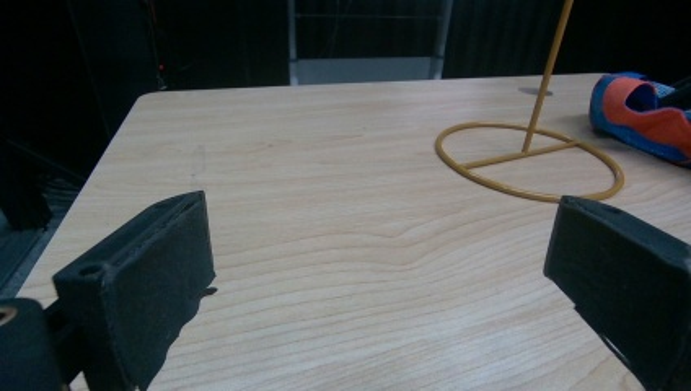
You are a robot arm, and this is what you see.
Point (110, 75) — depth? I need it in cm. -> 115.2
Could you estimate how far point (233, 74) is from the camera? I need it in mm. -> 1594
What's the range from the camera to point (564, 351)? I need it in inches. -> 6.3
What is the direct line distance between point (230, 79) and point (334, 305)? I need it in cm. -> 165.0
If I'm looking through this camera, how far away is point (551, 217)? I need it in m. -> 0.250
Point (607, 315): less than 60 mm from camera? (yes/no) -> no
